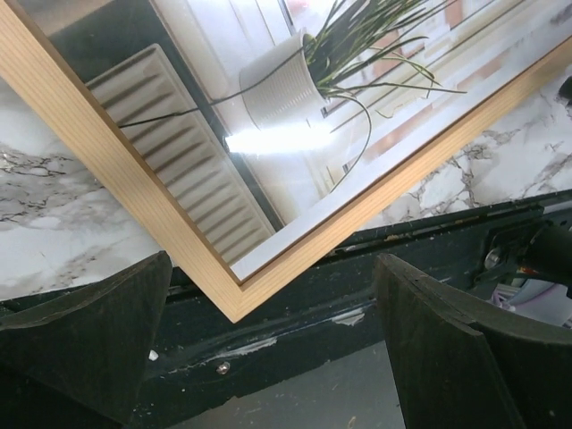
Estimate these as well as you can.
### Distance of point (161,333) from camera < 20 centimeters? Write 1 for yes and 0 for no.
0

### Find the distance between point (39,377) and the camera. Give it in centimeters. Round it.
Approximately 7 centimeters.

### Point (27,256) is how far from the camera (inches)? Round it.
Approximately 7 inches.

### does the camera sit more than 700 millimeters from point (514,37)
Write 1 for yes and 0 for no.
0

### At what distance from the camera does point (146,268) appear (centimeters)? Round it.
Approximately 12 centimeters.

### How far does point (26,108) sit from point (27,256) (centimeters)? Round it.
Approximately 8 centimeters.

